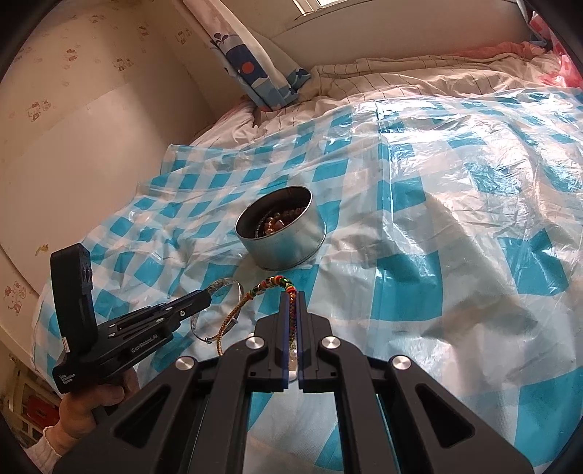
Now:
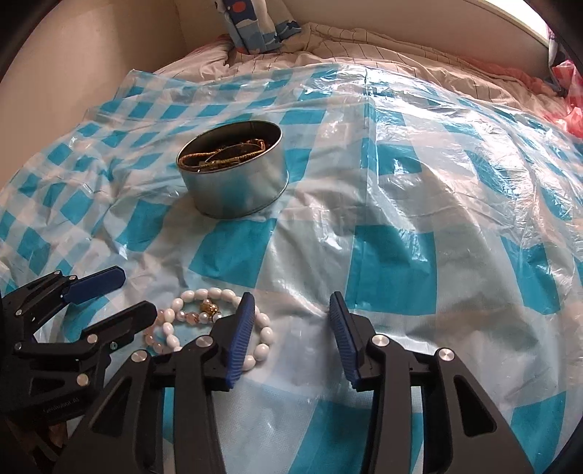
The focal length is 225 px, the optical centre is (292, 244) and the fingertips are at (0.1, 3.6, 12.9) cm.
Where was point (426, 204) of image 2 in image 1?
[431, 228]
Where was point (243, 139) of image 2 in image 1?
[284, 204]
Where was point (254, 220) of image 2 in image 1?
[303, 267]
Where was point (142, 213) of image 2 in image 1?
[213, 274]
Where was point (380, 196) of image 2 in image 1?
[394, 231]
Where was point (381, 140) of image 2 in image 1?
[395, 178]
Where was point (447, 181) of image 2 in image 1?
[446, 203]
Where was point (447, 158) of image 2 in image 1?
[449, 179]
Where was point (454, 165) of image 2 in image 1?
[455, 184]
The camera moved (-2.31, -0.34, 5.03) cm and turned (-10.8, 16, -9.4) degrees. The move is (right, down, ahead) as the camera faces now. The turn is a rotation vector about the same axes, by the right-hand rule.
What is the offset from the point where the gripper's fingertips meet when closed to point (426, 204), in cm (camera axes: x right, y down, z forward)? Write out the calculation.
In image 1: (431, 228)
Lens distortion: large, but it mostly cancels out here
With the camera's turn undone = (431, 228) rotated by (10.8, -16, 9.4) degrees = (361, 205)
Disparity in x = 361 - 426 = -65 px
Pixels from centre = 361 - 292 = 69 px
Depth = (focal length · move right - pixels from centre · move ahead) / disparity = (225 · (-2.31) - 69 · 5.03) / (-65) = (-519.75 - 347.07) / (-65) = -866.82 / (-65) = 13.3 cm
Right of the camera ≈ 9.1 cm
Down from the camera ≈ -2.8 cm
From the fingertips = (right, down, depth) - fingertips = (9.1, -2.8, 13.3) - (0.1, 3.6, 12.9) = (9.0, -6.4, 0.4) cm
Would closing now pinch that exact spot? no
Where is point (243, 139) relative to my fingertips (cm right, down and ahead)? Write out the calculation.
In image 1: (284, 204)
Lens distortion: too large to triangulate
Depth ≈ 21.3 cm
Right of the camera ≈ -5.1 cm
Down from the camera ≈ -11.0 cm
From the fingertips = (right, down, depth) - fingertips = (-5.1, -11.0, 21.3) - (0.1, 3.6, 12.9) = (-5.2, -14.6, 8.4) cm
Would closing now pinch that exact spot? no
